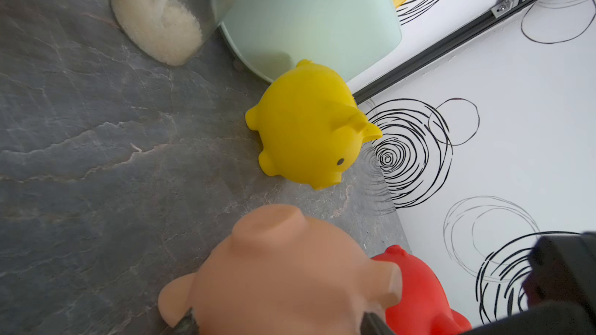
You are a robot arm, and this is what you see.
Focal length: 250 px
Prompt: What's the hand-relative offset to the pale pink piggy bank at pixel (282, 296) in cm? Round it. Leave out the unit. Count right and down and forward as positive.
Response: 0, -1, 0

